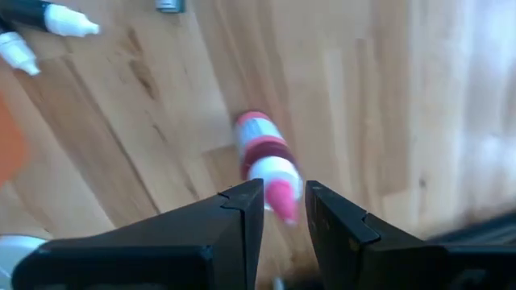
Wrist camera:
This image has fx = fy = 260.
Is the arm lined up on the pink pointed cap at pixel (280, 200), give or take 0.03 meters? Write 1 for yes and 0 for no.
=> 1
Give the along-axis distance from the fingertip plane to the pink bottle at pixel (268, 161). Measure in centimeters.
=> 3.3
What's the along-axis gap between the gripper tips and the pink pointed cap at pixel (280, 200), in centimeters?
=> 1.1
